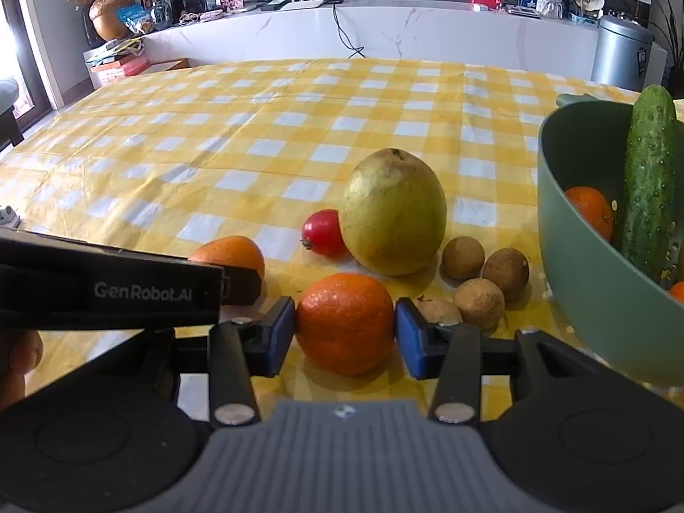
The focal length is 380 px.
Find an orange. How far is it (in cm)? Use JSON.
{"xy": [344, 314], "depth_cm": 13.1}
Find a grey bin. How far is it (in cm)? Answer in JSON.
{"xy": [622, 43], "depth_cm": 104.5}
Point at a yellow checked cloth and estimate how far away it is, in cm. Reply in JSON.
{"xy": [169, 162], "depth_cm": 33.9}
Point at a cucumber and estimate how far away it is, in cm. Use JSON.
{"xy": [647, 207], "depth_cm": 15.9}
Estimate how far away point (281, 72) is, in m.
0.507
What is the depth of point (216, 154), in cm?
34.0
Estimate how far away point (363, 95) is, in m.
0.418
